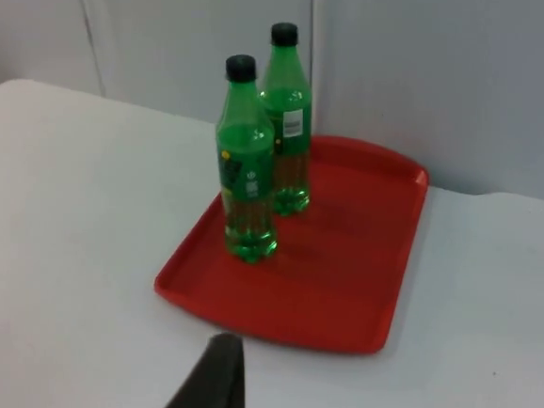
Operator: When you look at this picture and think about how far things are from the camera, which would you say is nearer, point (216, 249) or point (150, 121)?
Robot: point (216, 249)
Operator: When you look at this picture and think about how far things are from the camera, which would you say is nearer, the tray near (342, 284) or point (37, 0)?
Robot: the tray near (342, 284)
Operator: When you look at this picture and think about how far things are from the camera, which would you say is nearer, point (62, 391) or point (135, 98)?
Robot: point (62, 391)
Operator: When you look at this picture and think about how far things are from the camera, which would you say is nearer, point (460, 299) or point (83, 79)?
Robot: point (460, 299)
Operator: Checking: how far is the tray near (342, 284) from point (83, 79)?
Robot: 652 millimetres
